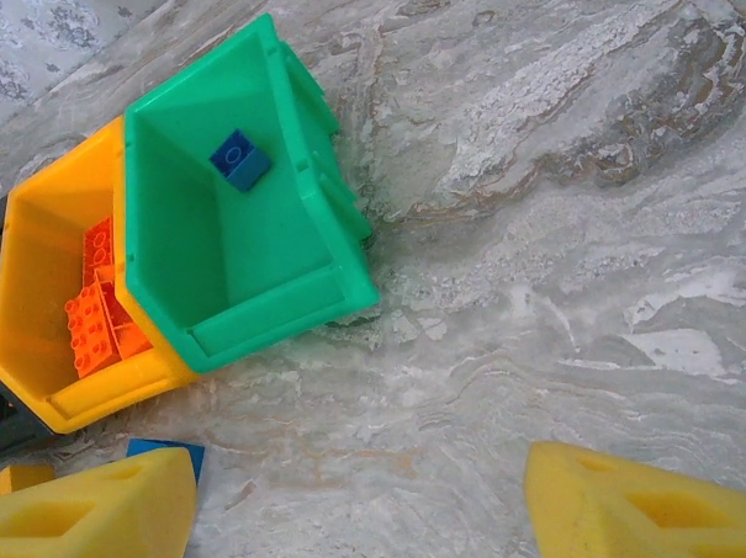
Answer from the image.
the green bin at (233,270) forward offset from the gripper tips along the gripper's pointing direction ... 24 cm
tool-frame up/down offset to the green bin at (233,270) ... down by 6 cm
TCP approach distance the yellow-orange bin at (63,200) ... 29 cm
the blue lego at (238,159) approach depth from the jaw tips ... 27 cm
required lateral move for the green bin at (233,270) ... left
